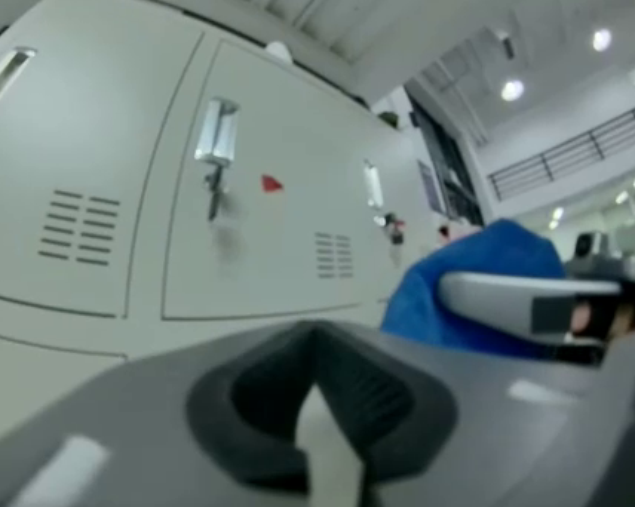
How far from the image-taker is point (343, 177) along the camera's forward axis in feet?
1.193

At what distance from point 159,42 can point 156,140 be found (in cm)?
17.7

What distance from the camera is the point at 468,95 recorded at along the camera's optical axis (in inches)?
127.76

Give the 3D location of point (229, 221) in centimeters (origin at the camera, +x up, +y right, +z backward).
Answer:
(3.3, -9.6, -23.0)

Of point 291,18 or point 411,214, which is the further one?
point 291,18

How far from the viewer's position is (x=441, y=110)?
336.8 centimetres

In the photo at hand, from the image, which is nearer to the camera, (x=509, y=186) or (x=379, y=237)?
(x=379, y=237)

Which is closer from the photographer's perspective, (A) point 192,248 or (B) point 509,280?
(B) point 509,280

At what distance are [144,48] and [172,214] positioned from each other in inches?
9.71

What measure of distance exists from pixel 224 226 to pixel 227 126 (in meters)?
0.133

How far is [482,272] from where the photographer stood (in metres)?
0.121

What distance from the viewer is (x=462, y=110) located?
11.480 feet

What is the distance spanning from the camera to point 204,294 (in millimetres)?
204

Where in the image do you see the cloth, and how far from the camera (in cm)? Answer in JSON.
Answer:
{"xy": [502, 249], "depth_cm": 12.0}

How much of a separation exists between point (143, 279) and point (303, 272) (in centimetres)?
17.4

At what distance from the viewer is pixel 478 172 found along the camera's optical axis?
4044 millimetres

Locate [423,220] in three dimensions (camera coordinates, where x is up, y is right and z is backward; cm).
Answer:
(7.7, 26.6, -52.9)

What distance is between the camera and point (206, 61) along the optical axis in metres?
0.229
